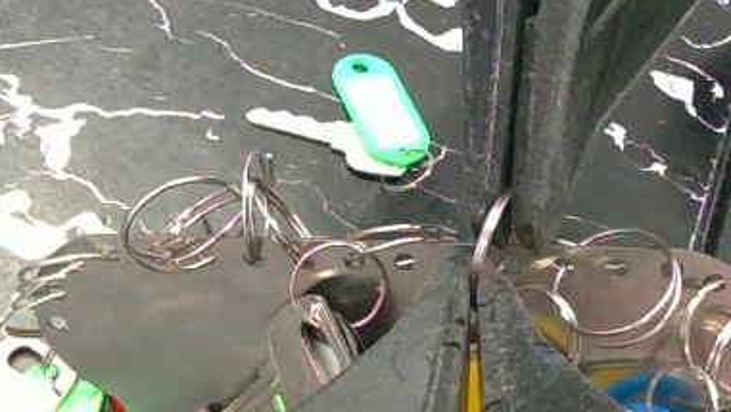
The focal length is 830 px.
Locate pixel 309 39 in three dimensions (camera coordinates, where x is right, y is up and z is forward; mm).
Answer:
(-18, 59, 296)

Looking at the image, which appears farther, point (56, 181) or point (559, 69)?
point (56, 181)

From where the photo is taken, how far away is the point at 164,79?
0.904ft

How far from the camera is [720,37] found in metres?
0.340

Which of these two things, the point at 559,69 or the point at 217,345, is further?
the point at 217,345

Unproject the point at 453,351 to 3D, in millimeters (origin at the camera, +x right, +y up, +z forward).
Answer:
(11, -18, 104)

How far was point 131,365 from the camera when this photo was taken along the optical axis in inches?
7.63

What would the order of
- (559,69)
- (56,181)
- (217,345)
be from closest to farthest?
(559,69) < (217,345) < (56,181)

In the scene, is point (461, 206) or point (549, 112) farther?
point (461, 206)

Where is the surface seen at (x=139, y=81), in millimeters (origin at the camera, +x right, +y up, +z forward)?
(-70, 39, 273)

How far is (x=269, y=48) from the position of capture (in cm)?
29.0

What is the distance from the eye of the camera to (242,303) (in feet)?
0.638

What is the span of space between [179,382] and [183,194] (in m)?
0.075

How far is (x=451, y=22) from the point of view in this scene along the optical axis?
0.314 meters

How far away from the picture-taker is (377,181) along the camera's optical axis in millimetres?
267

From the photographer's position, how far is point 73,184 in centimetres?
24.9

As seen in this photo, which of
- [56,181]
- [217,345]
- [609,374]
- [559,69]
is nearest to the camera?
[559,69]

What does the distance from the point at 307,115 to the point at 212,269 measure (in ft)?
0.302

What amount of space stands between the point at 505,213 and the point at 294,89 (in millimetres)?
152

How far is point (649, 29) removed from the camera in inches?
6.32

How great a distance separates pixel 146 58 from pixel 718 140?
0.684 ft

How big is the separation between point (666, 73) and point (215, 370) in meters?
0.219

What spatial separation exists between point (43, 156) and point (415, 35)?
5.19 inches
